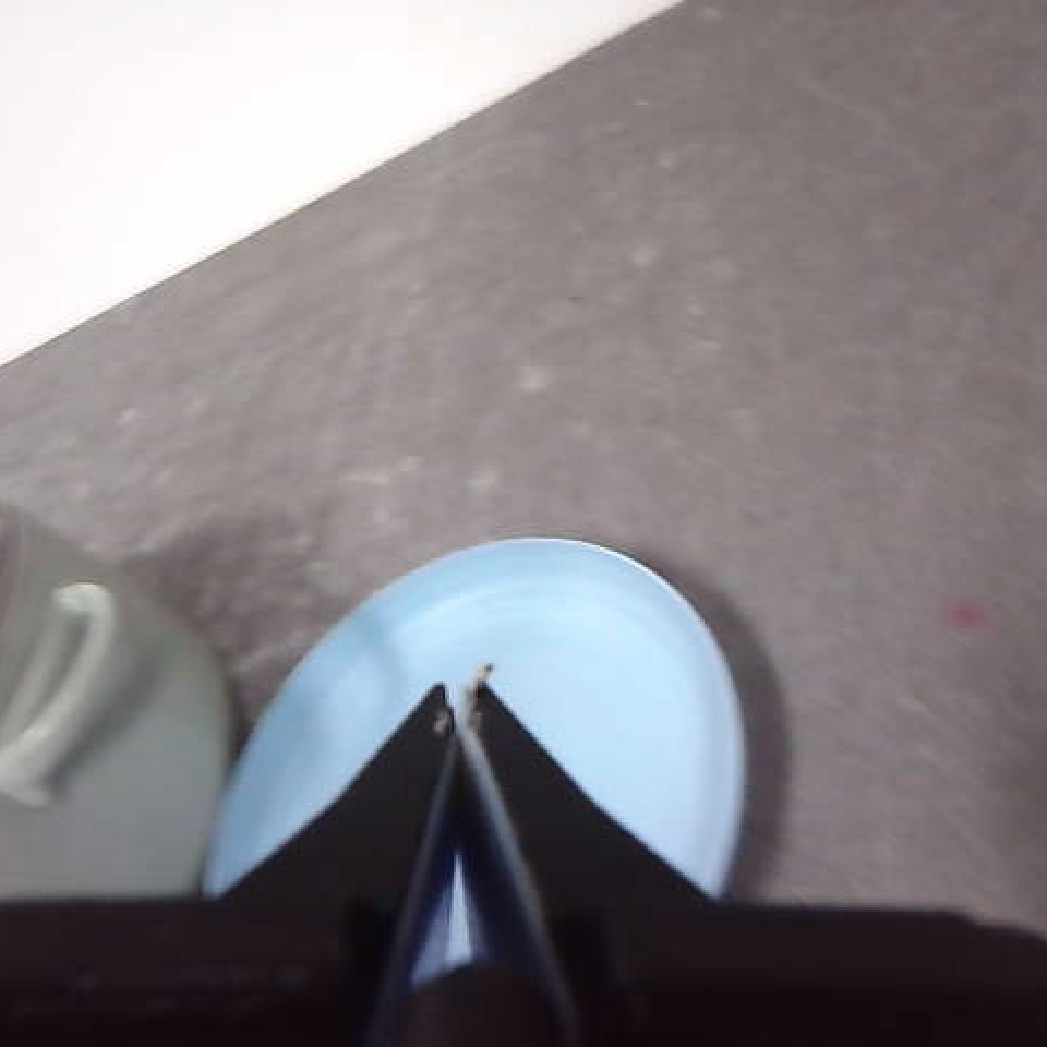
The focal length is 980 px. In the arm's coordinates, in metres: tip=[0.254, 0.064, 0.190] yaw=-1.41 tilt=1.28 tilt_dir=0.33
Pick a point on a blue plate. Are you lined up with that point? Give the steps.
Blue plate: pixel (609, 666)
Where the gripper would land if lowered vertically: below the picture
Gap right in the picture ≈ -0.029 m
Gap up in the picture ≈ 0.146 m
Picture right, in the arm's axes = (cos(yaw), sin(yaw)) = (cos(-1.41), sin(-1.41)) = (0.160, -0.987)
Picture up, in the arm's axes = (-sin(yaw), cos(yaw)) = (0.987, 0.160)
Move = gap right × picture right + gap up × picture up = -0.029 × (0.160, -0.987) + 0.146 × (0.987, 0.160) = (0.139, 0.052) m
New position = tip + move = (0.254, 0.064) + (0.139, 0.052) = (0.393, 0.116) m
Distance to move = √(0.139² + 0.052²) = 0.148 m
Lined up (within 0.02 m)? 0.148 ≥ 0.02, so no
